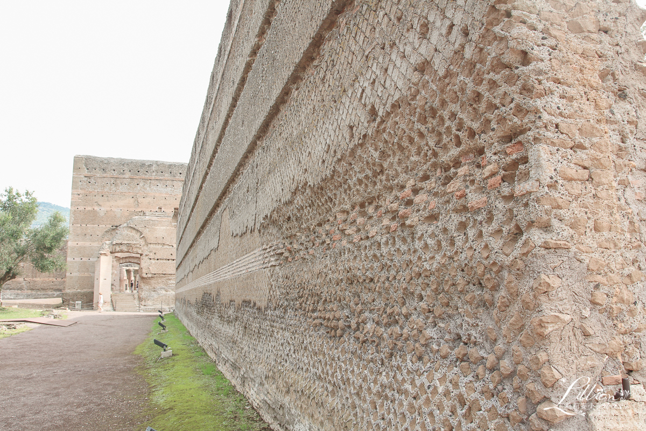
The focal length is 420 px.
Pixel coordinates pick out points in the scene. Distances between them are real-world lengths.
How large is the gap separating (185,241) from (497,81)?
16379 mm

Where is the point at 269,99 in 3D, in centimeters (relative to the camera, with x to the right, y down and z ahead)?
(-58, -127, 460)

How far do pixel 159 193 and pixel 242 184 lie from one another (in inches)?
1001

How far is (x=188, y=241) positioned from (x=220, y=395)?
10.4 metres

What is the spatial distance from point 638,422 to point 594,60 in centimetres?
134

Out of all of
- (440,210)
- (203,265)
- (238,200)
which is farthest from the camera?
(203,265)

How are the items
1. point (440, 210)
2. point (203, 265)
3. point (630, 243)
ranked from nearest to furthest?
point (630, 243) → point (440, 210) → point (203, 265)

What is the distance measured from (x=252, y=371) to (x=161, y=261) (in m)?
22.8

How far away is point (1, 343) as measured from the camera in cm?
1041

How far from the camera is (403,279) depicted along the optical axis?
2.25 metres

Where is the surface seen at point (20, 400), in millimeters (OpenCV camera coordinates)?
(-4218, 2576, 5844)

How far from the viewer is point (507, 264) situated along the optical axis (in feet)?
5.10

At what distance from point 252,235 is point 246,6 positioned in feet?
10.9

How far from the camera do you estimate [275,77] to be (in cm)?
442

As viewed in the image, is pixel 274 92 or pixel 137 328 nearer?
pixel 274 92

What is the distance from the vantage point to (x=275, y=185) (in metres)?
4.47

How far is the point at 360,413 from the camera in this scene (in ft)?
8.48

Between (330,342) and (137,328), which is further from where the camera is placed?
(137,328)

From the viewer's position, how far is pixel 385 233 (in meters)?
2.45

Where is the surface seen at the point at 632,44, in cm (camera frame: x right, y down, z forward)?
(130, -72, 176)

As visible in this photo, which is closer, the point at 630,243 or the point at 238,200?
the point at 630,243

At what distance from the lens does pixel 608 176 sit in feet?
5.17

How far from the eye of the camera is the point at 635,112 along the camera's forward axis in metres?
1.72
